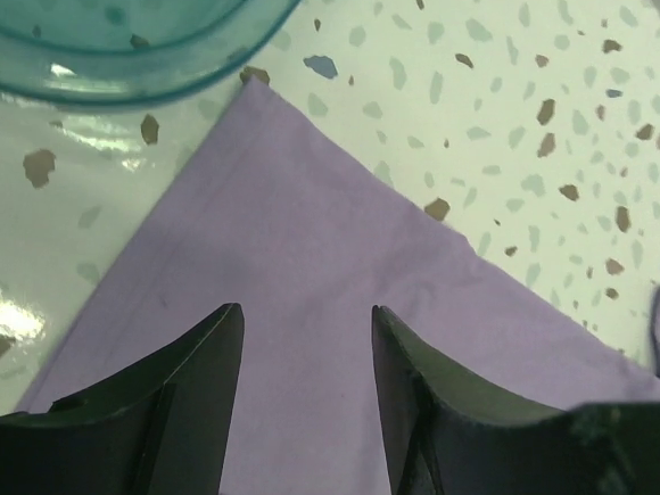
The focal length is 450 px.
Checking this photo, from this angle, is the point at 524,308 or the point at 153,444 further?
the point at 524,308

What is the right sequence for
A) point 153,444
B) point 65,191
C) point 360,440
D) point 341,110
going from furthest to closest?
point 360,440
point 341,110
point 65,191
point 153,444

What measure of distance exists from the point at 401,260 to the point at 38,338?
19.2cm

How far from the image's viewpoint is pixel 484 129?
28.4cm

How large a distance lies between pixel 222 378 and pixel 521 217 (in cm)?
25.1

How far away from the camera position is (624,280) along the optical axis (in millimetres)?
348

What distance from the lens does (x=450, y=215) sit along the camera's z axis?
280 mm

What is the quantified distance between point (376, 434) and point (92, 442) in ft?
0.806

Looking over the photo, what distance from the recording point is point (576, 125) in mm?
315

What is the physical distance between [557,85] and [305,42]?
0.607ft

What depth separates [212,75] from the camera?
21.9 centimetres

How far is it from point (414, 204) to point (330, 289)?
74 mm

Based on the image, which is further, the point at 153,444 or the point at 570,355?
the point at 570,355

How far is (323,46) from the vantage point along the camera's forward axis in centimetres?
24.0

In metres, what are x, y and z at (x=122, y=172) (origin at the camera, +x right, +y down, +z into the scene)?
(-0.098, -0.035, 0.208)

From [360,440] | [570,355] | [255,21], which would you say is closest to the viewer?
[255,21]

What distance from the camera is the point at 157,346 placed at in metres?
0.221

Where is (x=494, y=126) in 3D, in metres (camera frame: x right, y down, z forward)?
(0.107, -0.079, 0.287)

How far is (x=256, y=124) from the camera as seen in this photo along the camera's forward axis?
229 millimetres

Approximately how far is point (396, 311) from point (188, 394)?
196mm

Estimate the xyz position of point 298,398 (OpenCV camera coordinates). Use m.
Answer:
(-0.018, 0.085, 0.251)

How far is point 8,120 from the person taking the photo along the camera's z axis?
0.189 metres

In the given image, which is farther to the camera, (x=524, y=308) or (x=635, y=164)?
(x=635, y=164)
